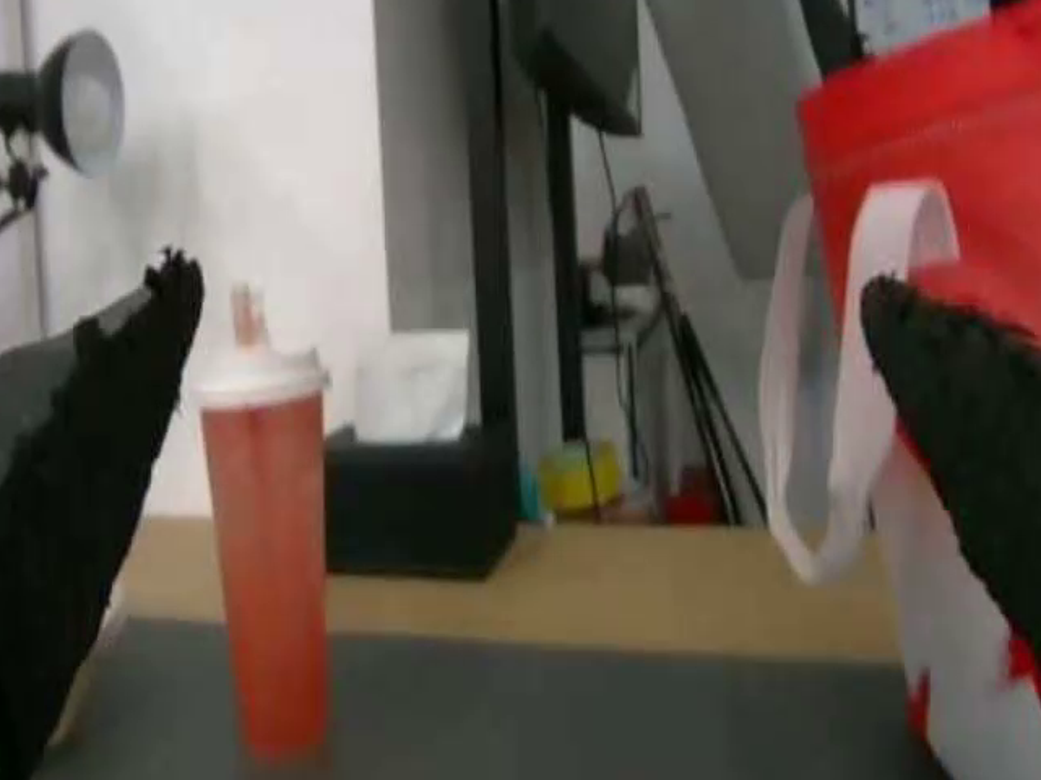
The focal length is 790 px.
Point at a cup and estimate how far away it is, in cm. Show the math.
Location: (260, 397)
Edges: (215, 525), (324, 525)
Apparent size = 324 - 215 = 109 px
Real size ≈ 6.6 cm
Depth = focal length × real size / apparent size = 790 × 6.6 / 109 = 47.8 cm
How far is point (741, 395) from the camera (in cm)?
282.5
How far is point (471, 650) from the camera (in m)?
0.621
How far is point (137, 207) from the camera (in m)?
1.052
